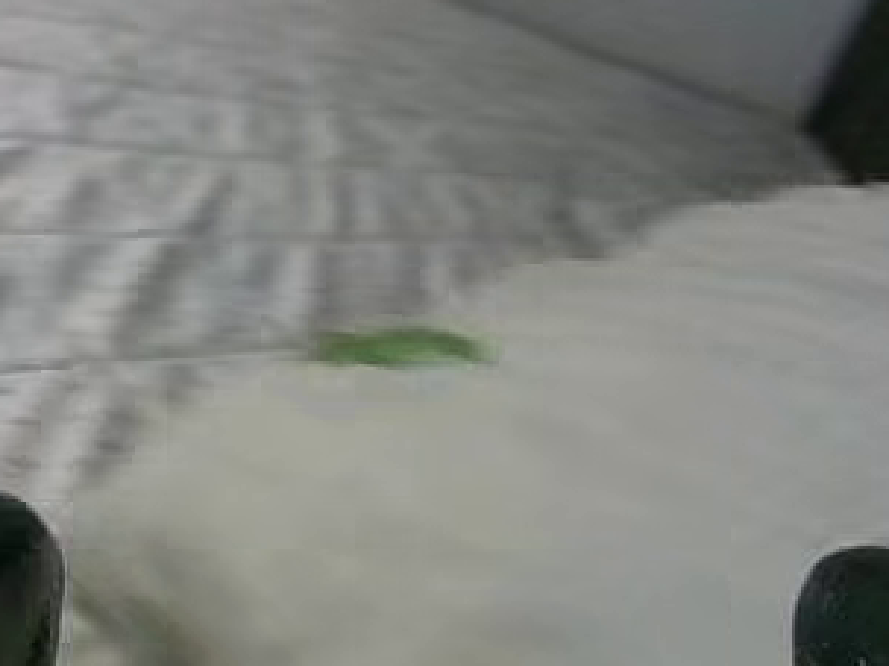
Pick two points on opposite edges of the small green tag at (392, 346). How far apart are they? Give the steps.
True size ~ 3.9 cm
Edge pixels: (309, 353), (479, 340)
Size in pixels = sqrt((479 - 309)**2 + (353 - 340)**2) = 170 px
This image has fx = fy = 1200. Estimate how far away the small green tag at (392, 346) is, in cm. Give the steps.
Depth = focal length * true size / size in pixels = 1200 * 3.9 / 170 = 27.5 cm
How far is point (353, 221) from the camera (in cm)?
65.5
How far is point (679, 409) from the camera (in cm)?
23.9
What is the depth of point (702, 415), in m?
0.238
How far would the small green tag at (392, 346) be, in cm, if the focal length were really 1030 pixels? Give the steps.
Depth = focal length * true size / size in pixels = 1030 * 3.9 / 170 = 23.6 cm
